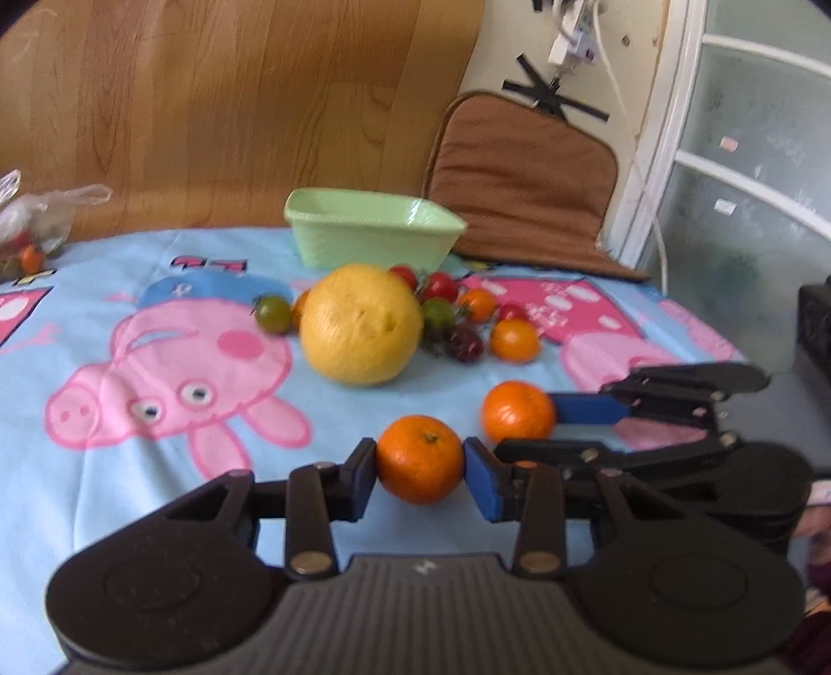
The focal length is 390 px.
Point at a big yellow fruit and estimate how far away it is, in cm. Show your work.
Position in the image: (362, 324)
Edges: (303, 312), (420, 338)
Size in pixels = √((420 - 303)² + (338 - 312)²) = 120 px
True size ≈ 6.5 cm
Depth = focal length × true size / size in pixels = 390 × 6.5 / 120 = 21.1 cm
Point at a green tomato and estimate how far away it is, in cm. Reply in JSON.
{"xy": [272, 312], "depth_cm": 23.4}
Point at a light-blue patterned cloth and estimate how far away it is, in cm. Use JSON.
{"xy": [122, 476], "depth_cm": 13.0}
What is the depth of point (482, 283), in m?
0.385
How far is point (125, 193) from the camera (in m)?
0.372
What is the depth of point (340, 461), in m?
0.175
